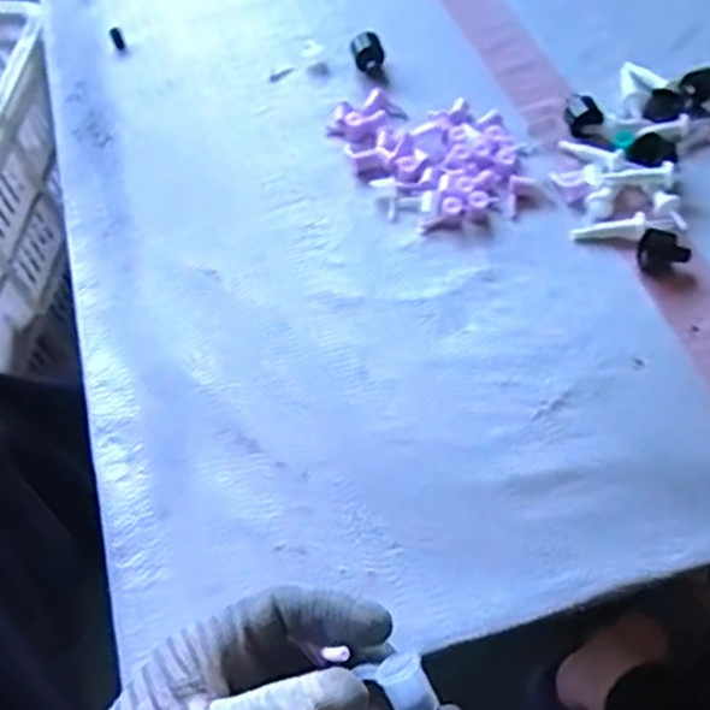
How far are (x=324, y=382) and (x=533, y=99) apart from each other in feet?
1.13

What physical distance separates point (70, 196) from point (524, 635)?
66.8 cm

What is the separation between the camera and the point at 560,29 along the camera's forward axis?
714mm

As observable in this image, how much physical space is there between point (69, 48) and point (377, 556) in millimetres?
595

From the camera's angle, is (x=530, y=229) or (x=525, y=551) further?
(x=530, y=229)

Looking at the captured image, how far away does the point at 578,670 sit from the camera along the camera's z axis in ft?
2.59

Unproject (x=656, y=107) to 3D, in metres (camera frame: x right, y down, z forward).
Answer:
(0.266, -0.218, 0.639)

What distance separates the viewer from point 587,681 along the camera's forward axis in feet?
2.56

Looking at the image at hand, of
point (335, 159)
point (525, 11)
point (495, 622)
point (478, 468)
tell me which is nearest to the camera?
point (495, 622)

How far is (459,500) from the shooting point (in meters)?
0.49

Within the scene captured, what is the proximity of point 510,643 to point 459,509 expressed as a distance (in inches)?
16.89

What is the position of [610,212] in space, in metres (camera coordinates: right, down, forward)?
(0.210, -0.117, 0.593)

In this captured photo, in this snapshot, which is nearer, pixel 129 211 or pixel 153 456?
pixel 153 456

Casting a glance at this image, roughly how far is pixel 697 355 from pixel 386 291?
23.7 centimetres

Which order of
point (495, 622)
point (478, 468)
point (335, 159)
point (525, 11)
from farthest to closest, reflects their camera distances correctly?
1. point (525, 11)
2. point (335, 159)
3. point (478, 468)
4. point (495, 622)

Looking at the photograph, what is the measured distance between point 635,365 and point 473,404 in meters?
0.12

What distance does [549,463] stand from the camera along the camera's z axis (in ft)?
1.62

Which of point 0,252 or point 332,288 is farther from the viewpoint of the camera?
point 0,252

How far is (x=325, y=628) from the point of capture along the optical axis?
0.958ft

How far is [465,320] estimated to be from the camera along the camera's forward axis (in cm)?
55.3

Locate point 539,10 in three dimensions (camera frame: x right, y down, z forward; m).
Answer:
(0.186, -0.347, 0.728)

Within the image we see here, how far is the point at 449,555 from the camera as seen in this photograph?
1.539 ft

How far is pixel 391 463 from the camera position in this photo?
1.636 ft
